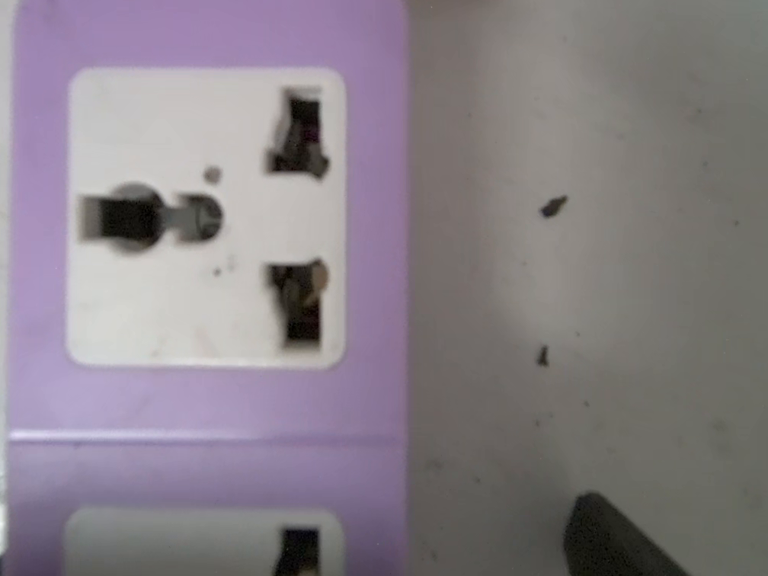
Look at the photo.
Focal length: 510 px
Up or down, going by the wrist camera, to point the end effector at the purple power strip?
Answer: Up.
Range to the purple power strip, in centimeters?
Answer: Roughly 6.2 centimeters.
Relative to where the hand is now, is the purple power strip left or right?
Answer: Left.
